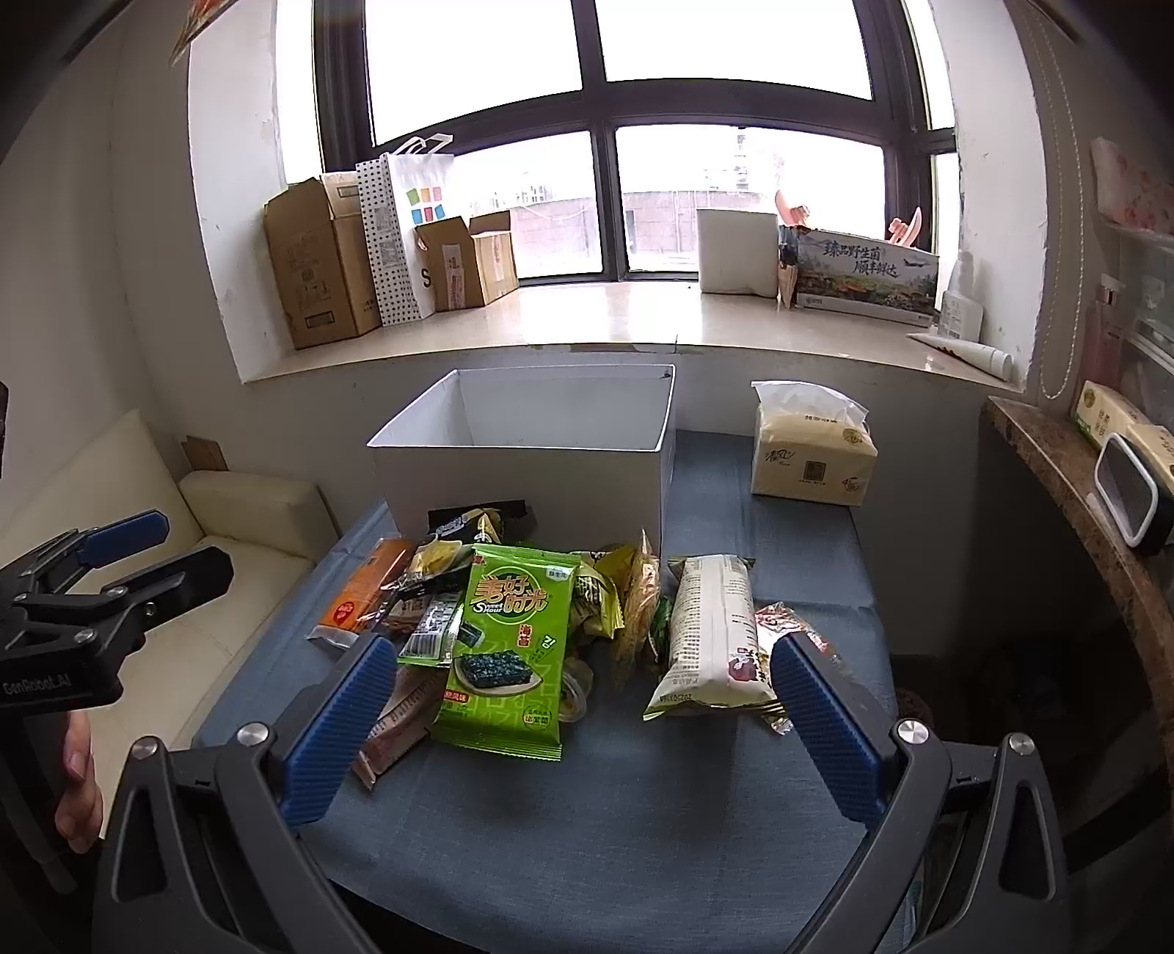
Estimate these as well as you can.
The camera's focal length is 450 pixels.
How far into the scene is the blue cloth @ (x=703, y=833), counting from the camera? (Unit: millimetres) 217 millimetres.
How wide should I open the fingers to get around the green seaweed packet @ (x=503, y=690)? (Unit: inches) 2.7 inches.
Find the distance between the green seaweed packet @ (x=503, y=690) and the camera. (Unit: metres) 0.259 metres.
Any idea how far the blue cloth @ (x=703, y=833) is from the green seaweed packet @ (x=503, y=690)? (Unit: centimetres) 15.6 centimetres.
